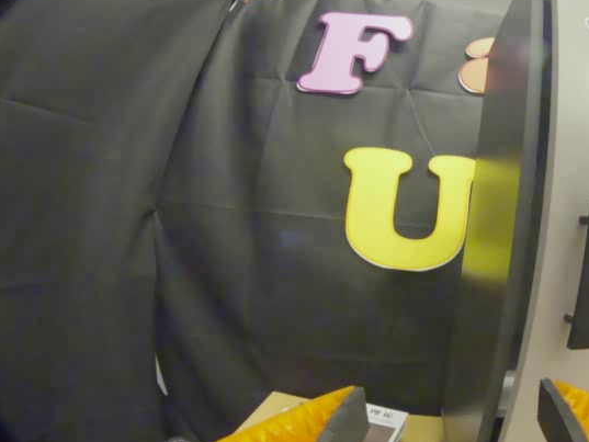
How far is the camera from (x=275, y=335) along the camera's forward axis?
0.872 metres

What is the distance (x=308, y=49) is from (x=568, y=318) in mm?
1003

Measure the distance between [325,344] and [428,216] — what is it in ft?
1.464

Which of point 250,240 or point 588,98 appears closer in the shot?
point 588,98

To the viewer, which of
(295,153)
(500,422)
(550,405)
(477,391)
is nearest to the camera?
(550,405)

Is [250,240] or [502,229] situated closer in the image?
[502,229]

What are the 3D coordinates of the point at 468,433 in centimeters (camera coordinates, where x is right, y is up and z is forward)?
(18.5, -31.4, 33.0)

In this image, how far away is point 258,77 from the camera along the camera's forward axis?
0.958m

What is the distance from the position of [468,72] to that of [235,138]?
67.5 cm

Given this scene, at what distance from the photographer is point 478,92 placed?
79.4cm

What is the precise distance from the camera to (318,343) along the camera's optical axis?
2.757 feet

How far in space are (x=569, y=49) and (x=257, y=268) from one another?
822mm

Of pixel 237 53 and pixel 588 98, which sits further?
pixel 237 53

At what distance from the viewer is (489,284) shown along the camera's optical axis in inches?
13.87

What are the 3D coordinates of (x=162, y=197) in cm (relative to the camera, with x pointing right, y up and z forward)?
(-39.1, 7.1, 96.3)

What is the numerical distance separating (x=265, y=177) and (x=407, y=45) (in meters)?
0.581

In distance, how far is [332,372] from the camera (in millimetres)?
833

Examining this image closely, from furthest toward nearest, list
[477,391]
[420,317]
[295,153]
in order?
[295,153] → [420,317] → [477,391]

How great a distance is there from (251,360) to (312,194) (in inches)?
20.79

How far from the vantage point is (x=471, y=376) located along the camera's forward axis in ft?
1.220

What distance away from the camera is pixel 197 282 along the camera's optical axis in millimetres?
931

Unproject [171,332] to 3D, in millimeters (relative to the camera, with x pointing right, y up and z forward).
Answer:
(-392, -345, 943)

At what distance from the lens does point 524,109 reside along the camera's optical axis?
27.9 centimetres
